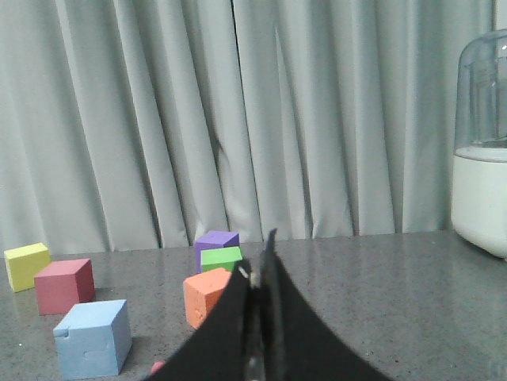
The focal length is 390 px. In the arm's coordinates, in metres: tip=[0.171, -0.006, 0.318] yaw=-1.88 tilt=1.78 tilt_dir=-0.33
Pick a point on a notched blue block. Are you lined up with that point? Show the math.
Notched blue block: pixel (92, 335)
Where the gripper would land, going straight down: below the image
Gap right in the image ≈ -0.198 m
Gap up in the image ≈ 0.280 m
Image right, in the arm's axes = (cos(yaw), sin(yaw)) = (cos(-1.88), sin(-1.88)) = (-0.304, -0.953)
Image up, in the arm's axes = (-sin(yaw), cos(yaw)) = (0.953, -0.304)
Move = gap right × image right + gap up × image up = -0.198 × (-0.304, -0.953) + 0.280 × (0.953, -0.304) = (0.327, 0.104) m
Target = tip + move = (0.171, -0.006) + (0.327, 0.104) = (0.498, 0.098) m
Distance to move = √(0.327² + 0.104²) = 0.343 m
Lined up (within 0.02 m)? 0.343 ≥ 0.02, so no
